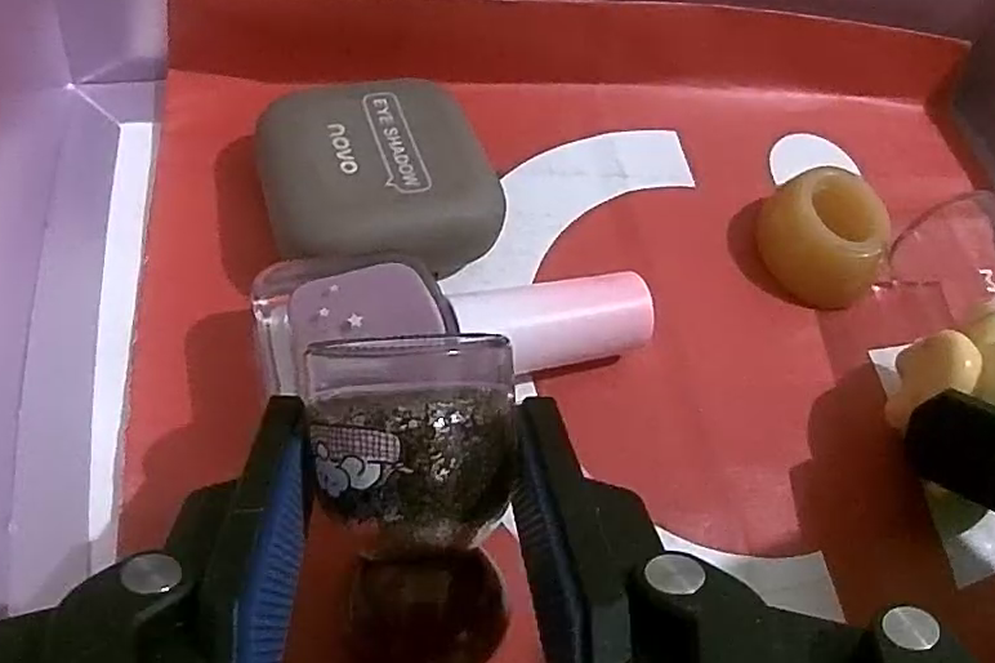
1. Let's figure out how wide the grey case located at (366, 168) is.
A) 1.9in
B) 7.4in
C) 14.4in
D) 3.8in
A) 1.9in
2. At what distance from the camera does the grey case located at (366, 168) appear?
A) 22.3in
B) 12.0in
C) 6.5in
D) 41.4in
C) 6.5in
